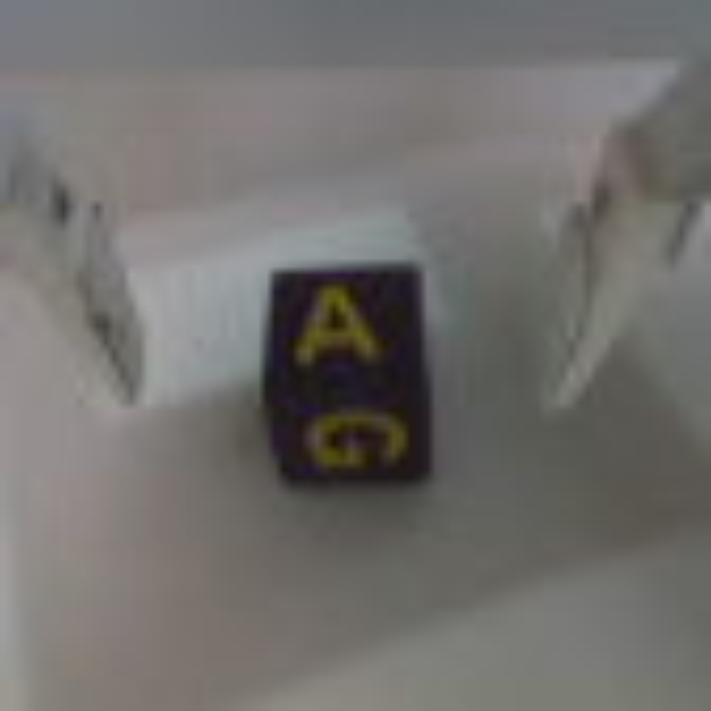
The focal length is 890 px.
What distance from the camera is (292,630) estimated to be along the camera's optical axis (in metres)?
0.178

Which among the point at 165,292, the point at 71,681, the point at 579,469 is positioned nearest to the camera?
the point at 71,681

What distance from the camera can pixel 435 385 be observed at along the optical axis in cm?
21.7

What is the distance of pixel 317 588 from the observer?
184 mm

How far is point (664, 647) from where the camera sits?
0.174 m

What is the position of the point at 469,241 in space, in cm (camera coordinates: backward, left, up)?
(-24.9, -3.0, 3.2)

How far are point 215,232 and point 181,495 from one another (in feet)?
0.284

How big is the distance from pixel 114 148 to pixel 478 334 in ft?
0.408

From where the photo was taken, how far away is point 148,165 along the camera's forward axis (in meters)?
0.267

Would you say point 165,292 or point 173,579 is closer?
point 173,579

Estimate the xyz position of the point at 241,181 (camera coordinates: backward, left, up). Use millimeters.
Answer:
(-267, 37, 53)

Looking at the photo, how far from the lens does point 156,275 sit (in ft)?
0.801

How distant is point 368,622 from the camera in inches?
7.03

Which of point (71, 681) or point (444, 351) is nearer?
point (71, 681)

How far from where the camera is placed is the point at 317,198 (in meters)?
0.262

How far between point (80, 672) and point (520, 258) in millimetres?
149

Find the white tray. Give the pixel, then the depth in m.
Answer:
[190, 571], 0.187 m

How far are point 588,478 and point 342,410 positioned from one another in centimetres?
6.0
